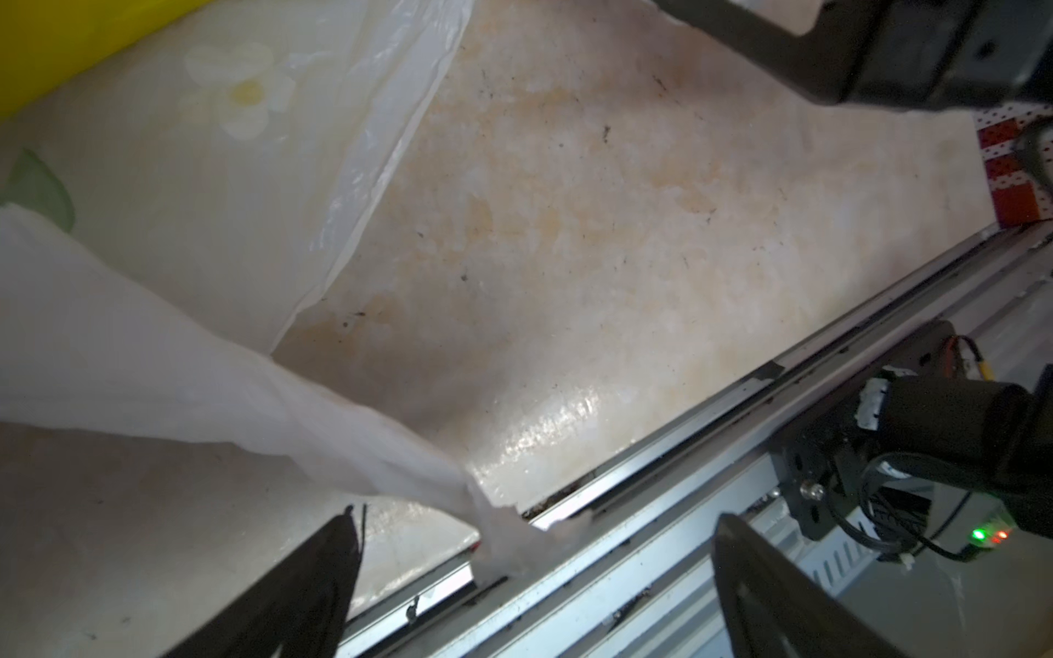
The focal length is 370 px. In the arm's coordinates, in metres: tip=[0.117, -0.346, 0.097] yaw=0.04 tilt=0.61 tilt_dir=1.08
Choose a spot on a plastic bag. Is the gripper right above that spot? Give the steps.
Plastic bag: at (221, 147)
Going straight down, the gripper lands at: (469, 445)
Gap right in the picture ≈ -0.103 m
Gap up in the picture ≈ 0.122 m
Picture right, in the arm's axes = (cos(yaw), sin(yaw)) = (cos(0.04), sin(0.04)) = (0.999, 0.040)
Picture up, in the arm's axes = (-sin(yaw), cos(yaw)) = (-0.040, 0.999)
Move = gap right × picture right + gap up × picture up = -0.103 × (0.999, 0.040) + 0.122 × (-0.040, 0.999) = (-0.108, 0.118) m
New position = tip + move = (0.117, -0.346) + (-0.108, 0.118) = (0.009, -0.228) m
Distance to move = √((-0.108)² + 0.118²) = 0.160 m
Lined up (within 0.02 m)? 0.160 ≥ 0.02, so no
